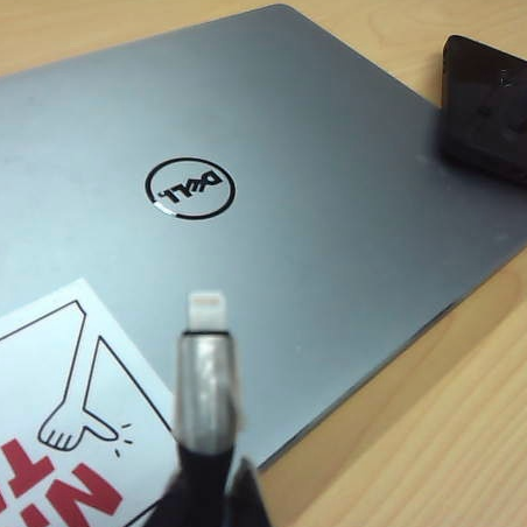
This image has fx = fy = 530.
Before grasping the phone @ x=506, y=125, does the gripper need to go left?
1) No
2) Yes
1

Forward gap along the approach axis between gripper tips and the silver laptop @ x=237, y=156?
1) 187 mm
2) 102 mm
1

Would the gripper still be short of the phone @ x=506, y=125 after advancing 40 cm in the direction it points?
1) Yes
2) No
2

